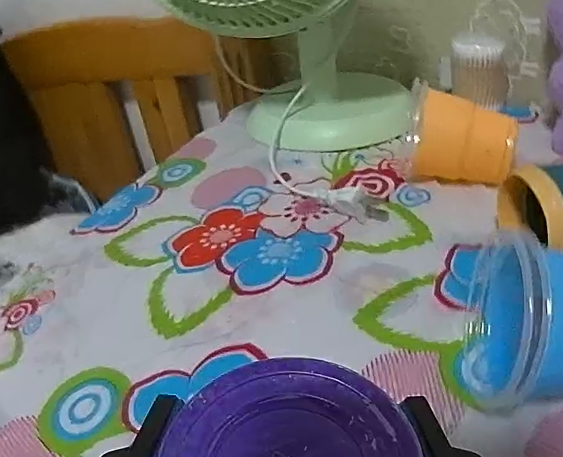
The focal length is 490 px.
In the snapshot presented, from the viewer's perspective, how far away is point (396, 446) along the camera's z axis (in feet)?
0.30

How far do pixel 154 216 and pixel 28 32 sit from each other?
24.48 inches

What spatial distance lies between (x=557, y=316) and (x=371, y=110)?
316 millimetres

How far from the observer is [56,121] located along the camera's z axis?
857 millimetres

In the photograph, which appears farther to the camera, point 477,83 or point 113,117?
point 113,117

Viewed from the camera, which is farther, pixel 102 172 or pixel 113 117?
pixel 102 172

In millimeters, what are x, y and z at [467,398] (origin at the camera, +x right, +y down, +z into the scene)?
(85, 76, 200)

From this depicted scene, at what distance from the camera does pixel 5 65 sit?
80.5 cm

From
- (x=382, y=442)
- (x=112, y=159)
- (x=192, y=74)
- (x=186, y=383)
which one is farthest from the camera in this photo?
(x=112, y=159)

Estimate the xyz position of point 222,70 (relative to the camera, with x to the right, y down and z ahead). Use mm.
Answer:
(-74, -201, 593)

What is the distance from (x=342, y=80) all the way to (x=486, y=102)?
0.506ft

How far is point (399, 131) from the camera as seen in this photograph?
1.424 ft

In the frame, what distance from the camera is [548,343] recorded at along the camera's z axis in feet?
0.50

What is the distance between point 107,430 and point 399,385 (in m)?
0.14

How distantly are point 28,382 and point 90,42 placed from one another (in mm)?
602

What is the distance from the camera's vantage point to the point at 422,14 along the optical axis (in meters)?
0.47

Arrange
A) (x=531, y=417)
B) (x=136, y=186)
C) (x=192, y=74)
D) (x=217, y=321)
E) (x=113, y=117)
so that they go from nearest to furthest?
(x=531, y=417), (x=217, y=321), (x=136, y=186), (x=192, y=74), (x=113, y=117)

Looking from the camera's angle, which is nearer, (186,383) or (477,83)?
(186,383)

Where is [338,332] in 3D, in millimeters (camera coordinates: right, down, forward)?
(30, 54, 248)

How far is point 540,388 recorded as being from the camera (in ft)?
0.53

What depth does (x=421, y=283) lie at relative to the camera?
26.9 cm

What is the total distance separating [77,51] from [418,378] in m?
0.73

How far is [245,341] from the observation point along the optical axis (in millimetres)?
253
